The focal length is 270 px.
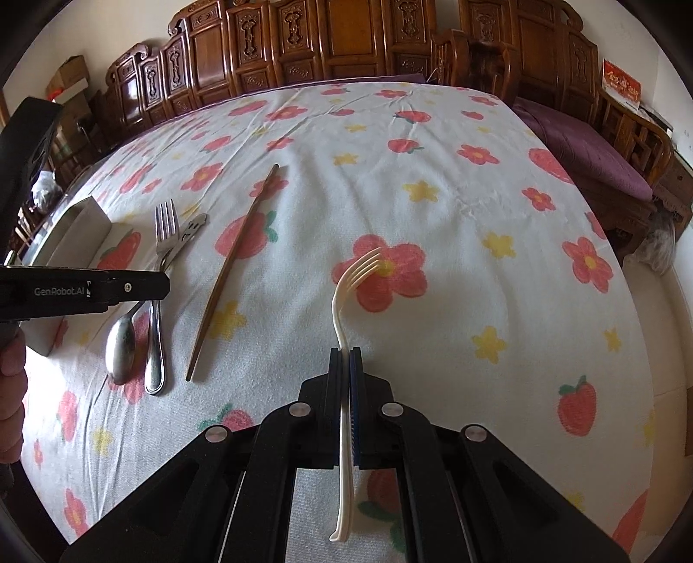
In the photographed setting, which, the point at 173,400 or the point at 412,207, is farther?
the point at 412,207

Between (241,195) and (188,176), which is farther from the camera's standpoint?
(188,176)

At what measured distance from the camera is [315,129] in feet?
0.913

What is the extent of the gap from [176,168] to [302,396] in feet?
1.192

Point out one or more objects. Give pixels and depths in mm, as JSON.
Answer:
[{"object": "white fork", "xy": [342, 347], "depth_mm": 123}]

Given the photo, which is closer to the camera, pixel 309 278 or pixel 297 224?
pixel 309 278

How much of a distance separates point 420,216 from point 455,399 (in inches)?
4.83

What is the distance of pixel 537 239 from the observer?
15.7 cm

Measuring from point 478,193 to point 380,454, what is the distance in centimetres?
20.1

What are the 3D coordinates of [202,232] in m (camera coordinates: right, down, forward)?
(-0.118, -0.050, 0.196)

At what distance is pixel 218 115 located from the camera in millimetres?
405

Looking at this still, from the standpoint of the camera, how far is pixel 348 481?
0.091 metres

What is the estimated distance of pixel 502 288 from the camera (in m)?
0.140

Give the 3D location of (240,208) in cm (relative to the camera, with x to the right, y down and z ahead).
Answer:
(-8.8, -7.0, 20.5)

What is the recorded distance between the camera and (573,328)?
11.8cm

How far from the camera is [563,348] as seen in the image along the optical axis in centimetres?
11.3

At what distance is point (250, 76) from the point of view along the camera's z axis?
0.865 metres

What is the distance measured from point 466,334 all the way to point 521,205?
134 mm
